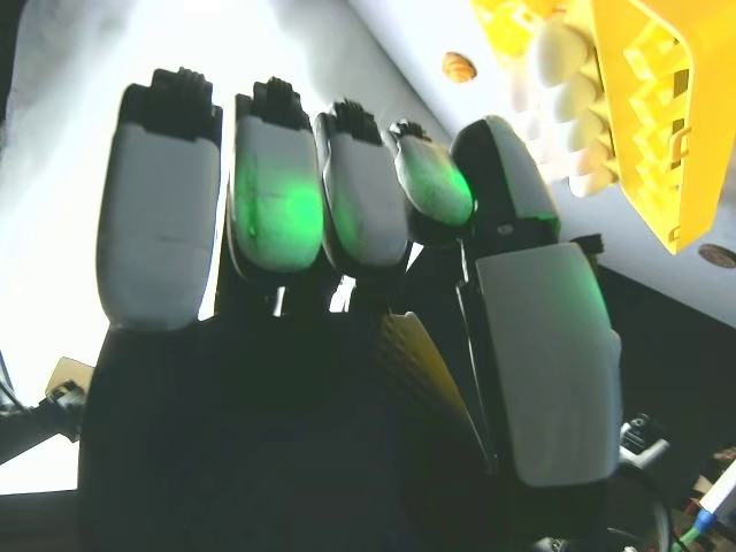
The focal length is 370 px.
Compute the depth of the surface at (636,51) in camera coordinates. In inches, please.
roughly 7.8 inches

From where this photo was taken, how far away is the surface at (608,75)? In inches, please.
roughly 9.0 inches

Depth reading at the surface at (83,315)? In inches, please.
roughly 15.9 inches

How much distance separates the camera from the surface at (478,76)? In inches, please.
roughly 15.8 inches

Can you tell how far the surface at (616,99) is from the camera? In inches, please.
roughly 9.7 inches

